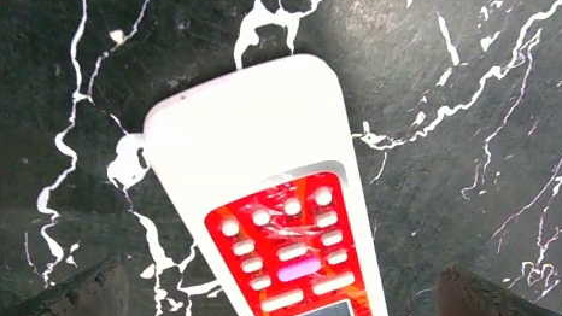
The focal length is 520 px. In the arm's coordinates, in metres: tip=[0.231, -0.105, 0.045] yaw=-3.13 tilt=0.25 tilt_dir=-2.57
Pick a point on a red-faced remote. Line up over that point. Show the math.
Red-faced remote: at (269, 192)
Going straight down, the gripper lands at: (270, 235)
Gap right in the picture ≈ 0.000 m
Gap up in the picture ≈ 0.017 m
Picture right, in the arm's axes = (cos(yaw), sin(yaw)) = (cos(-3.13), sin(-3.13)) = (-1.000, -0.012)
Picture up, in the arm's axes = (-sin(yaw), cos(yaw)) = (0.012, -1.000)
Move = gap right × picture right + gap up × picture up = 0.000 × (-1.000, -0.012) + 0.017 × (0.012, -1.000) = (0.000, -0.017) m
Target = tip + move = (0.231, -0.105) + (0.000, -0.017) = (0.231, -0.122) m
Distance to move = √(0.000² + (-0.017)²) = 0.017 m
Lined up already (within 0.02 m)? 0.017 < 0.02, so yes
